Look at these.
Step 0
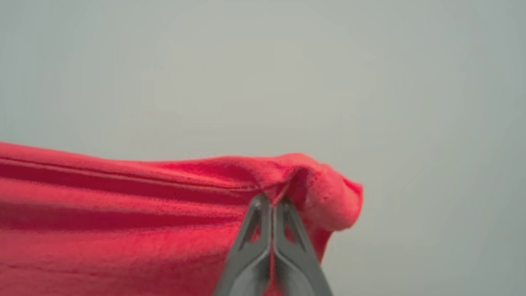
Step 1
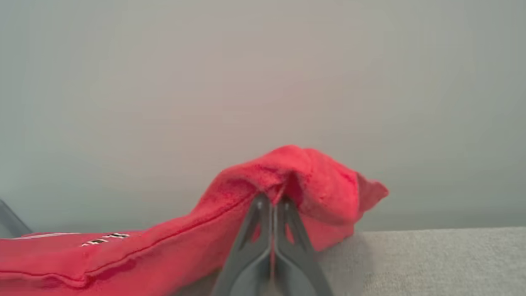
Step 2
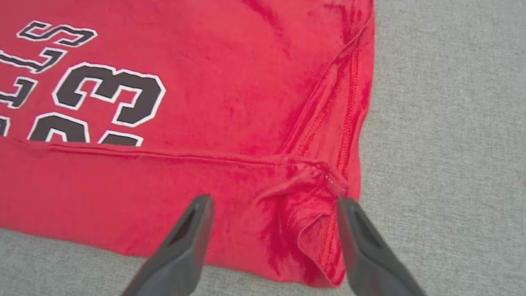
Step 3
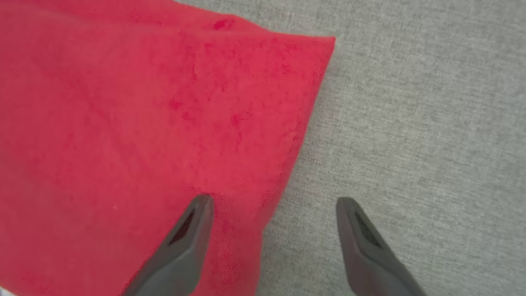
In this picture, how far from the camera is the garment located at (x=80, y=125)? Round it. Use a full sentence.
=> The depth at the garment located at (x=80, y=125) is 0.14 m.
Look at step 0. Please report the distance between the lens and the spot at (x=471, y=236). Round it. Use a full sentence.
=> In camera coordinates, the spot at (x=471, y=236) has a depth of 0.44 m.
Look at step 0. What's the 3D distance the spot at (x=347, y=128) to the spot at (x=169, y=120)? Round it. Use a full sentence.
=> Measured in 3D, the distance from the spot at (x=347, y=128) to the spot at (x=169, y=120) is 0.24 m.
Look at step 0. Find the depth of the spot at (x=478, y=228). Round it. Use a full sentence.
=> From the lens, the spot at (x=478, y=228) is about 0.44 m away.
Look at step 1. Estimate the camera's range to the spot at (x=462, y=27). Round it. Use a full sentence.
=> Along the camera's viewing axis, the spot at (x=462, y=27) is 0.29 m out.
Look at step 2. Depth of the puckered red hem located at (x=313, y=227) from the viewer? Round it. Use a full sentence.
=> Seen from the camera, the puckered red hem located at (x=313, y=227) lies at a depth of 0.17 m.
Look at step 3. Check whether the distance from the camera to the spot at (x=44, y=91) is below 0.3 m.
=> Yep.
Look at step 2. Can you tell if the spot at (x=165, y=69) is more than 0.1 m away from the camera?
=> Yep.
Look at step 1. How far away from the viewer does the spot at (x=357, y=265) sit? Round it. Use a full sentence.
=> The spot at (x=357, y=265) appears at a camera distance of 0.23 m.
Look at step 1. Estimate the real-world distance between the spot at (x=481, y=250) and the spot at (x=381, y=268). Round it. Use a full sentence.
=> The distance of the spot at (x=481, y=250) from the spot at (x=381, y=268) is about 0.08 m.
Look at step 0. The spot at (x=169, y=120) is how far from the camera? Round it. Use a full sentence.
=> The estimated depth of the spot at (x=169, y=120) from the camera is 0.43 m.
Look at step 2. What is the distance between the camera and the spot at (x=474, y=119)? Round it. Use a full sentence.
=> The estimated depth of the spot at (x=474, y=119) from the camera is 0.22 m.
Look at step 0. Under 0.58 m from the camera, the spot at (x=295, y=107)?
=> Yep.
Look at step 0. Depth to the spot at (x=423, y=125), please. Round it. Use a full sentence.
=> The camera is separated from the spot at (x=423, y=125) by 0.40 m.
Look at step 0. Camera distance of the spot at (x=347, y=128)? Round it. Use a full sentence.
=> The spot at (x=347, y=128) appears at a camera distance of 0.41 m.
